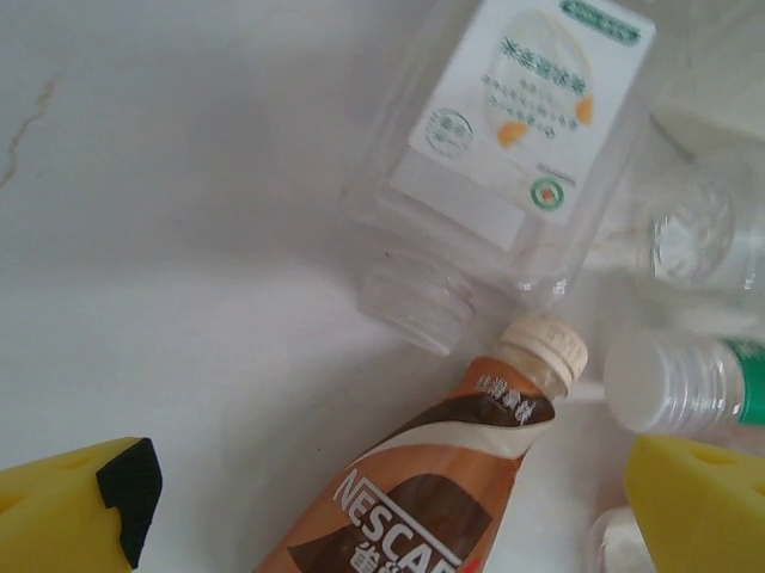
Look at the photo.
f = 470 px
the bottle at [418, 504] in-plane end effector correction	Right by 0.9 centimetres; down by 5.0 centimetres
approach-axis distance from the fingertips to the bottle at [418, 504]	3.0 centimetres
